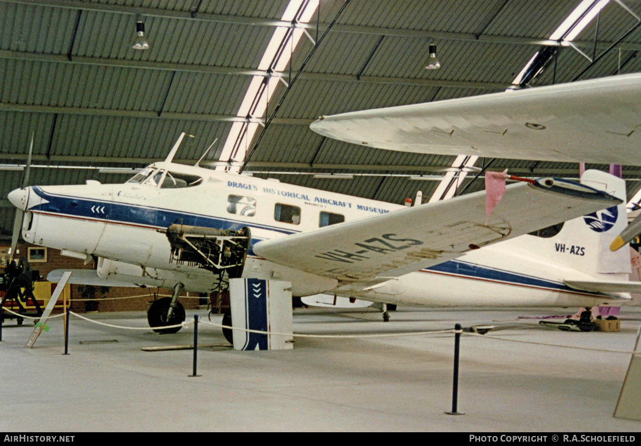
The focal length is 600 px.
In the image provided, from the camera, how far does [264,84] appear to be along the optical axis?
872 inches

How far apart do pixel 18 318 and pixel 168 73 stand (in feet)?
32.0

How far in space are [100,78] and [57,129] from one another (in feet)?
9.14

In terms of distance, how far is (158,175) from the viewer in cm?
1114

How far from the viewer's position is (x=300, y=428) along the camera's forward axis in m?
4.93

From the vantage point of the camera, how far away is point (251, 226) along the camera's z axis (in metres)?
11.1

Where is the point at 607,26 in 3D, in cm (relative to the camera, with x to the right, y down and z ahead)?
(1045, -716, 2177)

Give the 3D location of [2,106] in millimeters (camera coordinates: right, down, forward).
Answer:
(-10743, -3951, 20172)

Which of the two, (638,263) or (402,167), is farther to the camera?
(402,167)

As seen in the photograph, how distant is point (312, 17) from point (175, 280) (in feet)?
37.0

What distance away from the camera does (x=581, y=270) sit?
1398 cm

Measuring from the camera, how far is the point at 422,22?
20.6 m

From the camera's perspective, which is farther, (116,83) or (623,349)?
(116,83)

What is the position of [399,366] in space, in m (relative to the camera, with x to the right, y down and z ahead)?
(1.14, 2.09, 8.69)

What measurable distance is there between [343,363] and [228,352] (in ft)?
7.14

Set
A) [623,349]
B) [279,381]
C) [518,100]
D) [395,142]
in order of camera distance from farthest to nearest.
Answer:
1. [623,349]
2. [279,381]
3. [395,142]
4. [518,100]

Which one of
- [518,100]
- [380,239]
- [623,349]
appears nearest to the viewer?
[518,100]

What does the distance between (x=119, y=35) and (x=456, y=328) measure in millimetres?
16998

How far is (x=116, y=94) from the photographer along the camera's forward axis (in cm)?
2109

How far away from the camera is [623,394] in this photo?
5.50 m

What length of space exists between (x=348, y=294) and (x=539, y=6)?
46.5ft

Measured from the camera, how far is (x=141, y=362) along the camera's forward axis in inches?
342

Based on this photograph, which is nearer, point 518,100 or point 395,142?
point 518,100
